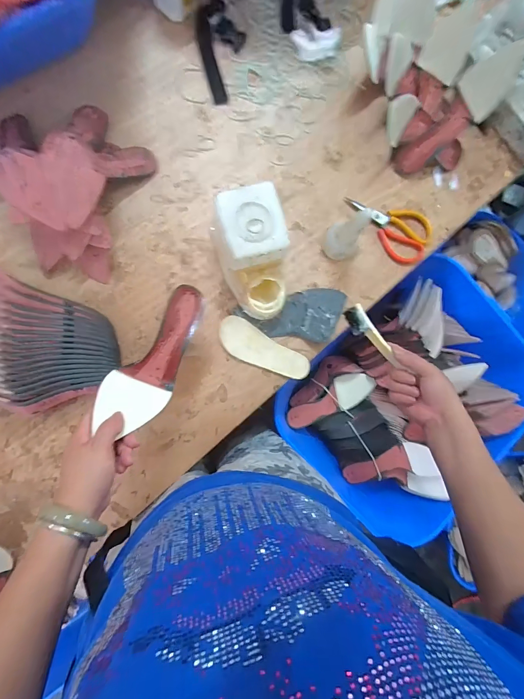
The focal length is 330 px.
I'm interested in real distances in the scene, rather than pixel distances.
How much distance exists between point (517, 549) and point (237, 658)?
0.35 m

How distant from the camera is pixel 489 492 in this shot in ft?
1.31

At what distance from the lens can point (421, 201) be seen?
71.6 centimetres

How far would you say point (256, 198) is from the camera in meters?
0.53

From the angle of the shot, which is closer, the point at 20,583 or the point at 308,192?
the point at 20,583

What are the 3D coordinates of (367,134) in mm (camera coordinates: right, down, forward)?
(222, -451, 701)

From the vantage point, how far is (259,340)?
63.7cm

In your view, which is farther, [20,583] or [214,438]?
[214,438]

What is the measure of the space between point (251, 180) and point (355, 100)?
28.7 centimetres

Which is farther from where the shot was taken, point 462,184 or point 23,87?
point 462,184

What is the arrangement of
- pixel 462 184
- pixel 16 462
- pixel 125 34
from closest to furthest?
1. pixel 16 462
2. pixel 125 34
3. pixel 462 184

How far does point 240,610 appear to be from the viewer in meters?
0.20

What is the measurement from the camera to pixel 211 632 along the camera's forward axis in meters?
0.19

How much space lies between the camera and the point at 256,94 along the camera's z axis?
2.183 feet

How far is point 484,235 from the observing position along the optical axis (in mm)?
1287

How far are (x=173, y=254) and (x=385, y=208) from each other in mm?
448

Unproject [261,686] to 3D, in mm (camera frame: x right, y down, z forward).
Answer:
(0, 162, 161)

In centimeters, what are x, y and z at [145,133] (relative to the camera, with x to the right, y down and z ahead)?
(-21.9, -40.7, 62.9)

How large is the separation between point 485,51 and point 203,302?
29.46 inches

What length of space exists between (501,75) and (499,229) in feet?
3.09

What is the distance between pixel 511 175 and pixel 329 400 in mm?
645

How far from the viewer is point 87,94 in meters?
0.62

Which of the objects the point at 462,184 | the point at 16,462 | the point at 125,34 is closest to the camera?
the point at 16,462
